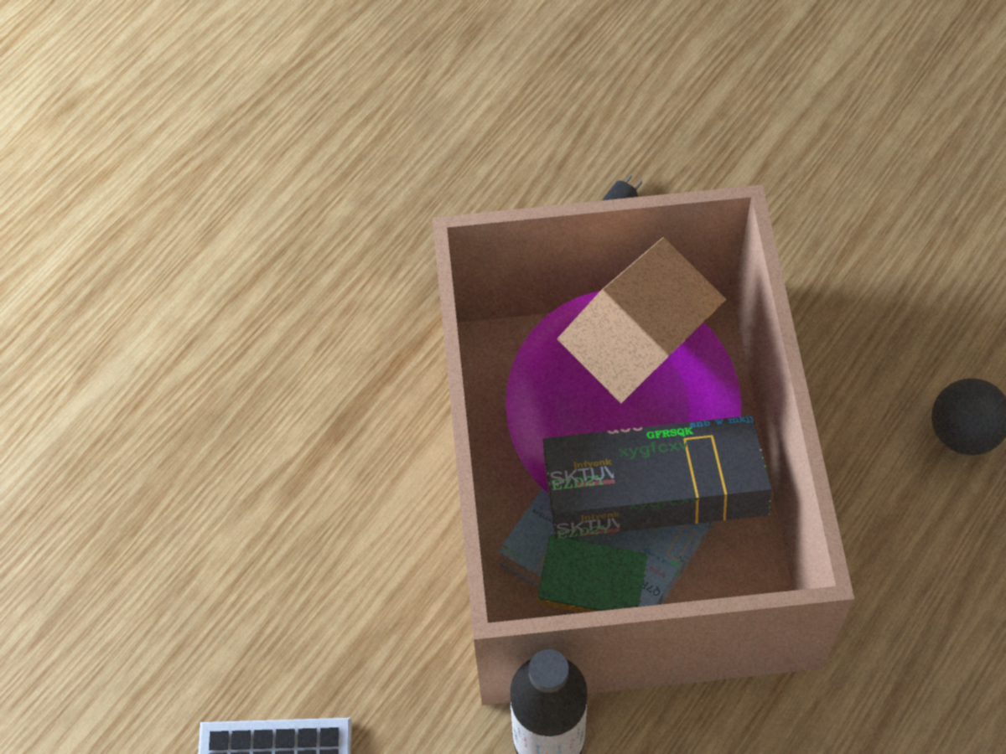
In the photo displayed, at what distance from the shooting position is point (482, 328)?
1574 millimetres

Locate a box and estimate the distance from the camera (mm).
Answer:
(640, 318), 1344 mm

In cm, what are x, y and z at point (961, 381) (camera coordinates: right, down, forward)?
(42.2, 0.4, 146.8)

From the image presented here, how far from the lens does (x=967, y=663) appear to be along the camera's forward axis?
4.594 feet

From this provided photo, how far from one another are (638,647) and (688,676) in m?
0.103

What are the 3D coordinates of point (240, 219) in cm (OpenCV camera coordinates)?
(-27.1, -16.3, 164.9)

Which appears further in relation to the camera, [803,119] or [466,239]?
[803,119]

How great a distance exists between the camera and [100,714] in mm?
1399

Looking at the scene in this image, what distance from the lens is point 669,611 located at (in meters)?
1.252

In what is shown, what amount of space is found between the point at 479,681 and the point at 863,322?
537 mm

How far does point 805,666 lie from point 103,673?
618 millimetres

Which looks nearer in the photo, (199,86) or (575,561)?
(575,561)

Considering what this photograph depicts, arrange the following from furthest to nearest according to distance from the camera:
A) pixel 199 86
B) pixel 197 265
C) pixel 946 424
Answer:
pixel 199 86, pixel 197 265, pixel 946 424

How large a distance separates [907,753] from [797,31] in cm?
80.0

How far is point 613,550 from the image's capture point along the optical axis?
1.373 metres

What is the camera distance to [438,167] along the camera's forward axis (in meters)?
1.674

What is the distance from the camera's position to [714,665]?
1.363m

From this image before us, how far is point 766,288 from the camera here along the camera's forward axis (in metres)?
1.413

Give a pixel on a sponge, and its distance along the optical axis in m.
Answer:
(590,576), 1.366 m
